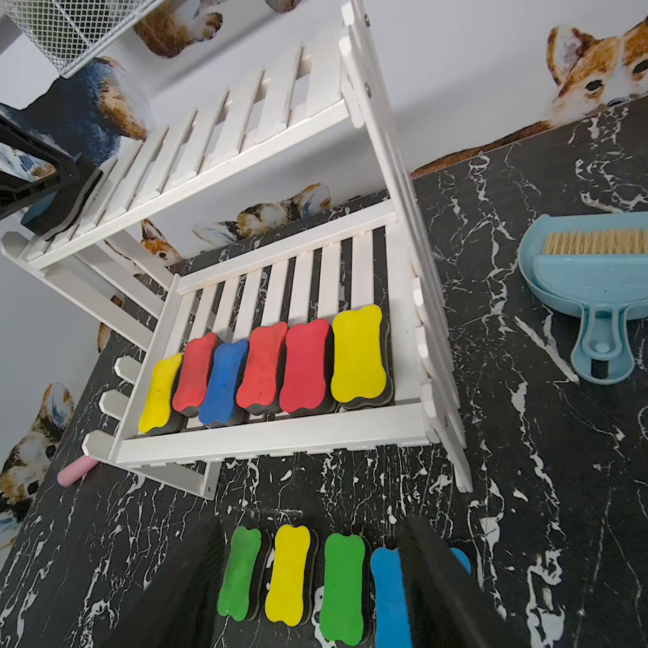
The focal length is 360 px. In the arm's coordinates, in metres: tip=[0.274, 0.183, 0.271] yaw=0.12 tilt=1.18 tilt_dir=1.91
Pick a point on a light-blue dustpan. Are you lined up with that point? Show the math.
Light-blue dustpan: pixel (606, 289)
Where the gripper would land if lowered straight down: (474, 602)
Offset right in the picture ≈ 0.170 m
Offset up in the picture ≈ 0.208 m
Picture right, in the arm's axes = (cos(yaw), sin(yaw)) = (cos(0.12), sin(0.12)) = (0.993, 0.120)
Picture up, in the arm's axes = (-sin(yaw), cos(yaw)) = (-0.120, 0.993)
Move = offset right * picture right + offset up * picture up = 0.170 * (0.993, 0.120) + 0.208 * (-0.120, 0.993) = (0.144, 0.227) m
New position = tip + move = (0.274, 0.183) + (0.144, 0.227) = (0.418, 0.410) m
Distance to move = sqrt(0.144^2 + 0.227^2) = 0.269 m
Lined up (within 0.02 m)? 0.269 >= 0.02, so no
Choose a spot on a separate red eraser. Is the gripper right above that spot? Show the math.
Separate red eraser: pixel (196, 368)
Where the gripper would land if lowered straight down: (474, 602)
Offset right in the picture ≈ -0.174 m
Offset up in the picture ≈ 0.155 m
Picture right, in the arm's axes = (cos(yaw), sin(yaw)) = (cos(0.12), sin(0.12)) = (0.993, 0.120)
Picture up, in the arm's axes = (-sin(yaw), cos(yaw)) = (-0.120, 0.993)
Move = offset right * picture right + offset up * picture up = -0.174 * (0.993, 0.120) + 0.155 * (-0.120, 0.993) = (-0.191, 0.133) m
New position = tip + move = (0.274, 0.183) + (-0.191, 0.133) = (0.083, 0.316) m
Distance to move = sqrt((-0.191)^2 + 0.133^2) = 0.233 m
Lined up (within 0.02 m)? 0.233 >= 0.02, so no
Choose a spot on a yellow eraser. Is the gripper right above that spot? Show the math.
Yellow eraser: pixel (156, 412)
Where the gripper would land if lowered straight down: (474, 602)
Offset right in the picture ≈ -0.212 m
Offset up in the picture ≈ 0.123 m
Picture right, in the arm's axes = (cos(yaw), sin(yaw)) = (cos(0.12), sin(0.12)) = (0.993, 0.120)
Picture up, in the arm's axes = (-sin(yaw), cos(yaw)) = (-0.120, 0.993)
Move = offset right * picture right + offset up * picture up = -0.212 * (0.993, 0.120) + 0.123 * (-0.120, 0.993) = (-0.225, 0.097) m
New position = tip + move = (0.274, 0.183) + (-0.225, 0.097) = (0.049, 0.280) m
Distance to move = sqrt((-0.225)^2 + 0.097^2) = 0.245 m
Lined up (within 0.02 m)? 0.245 >= 0.02, so no
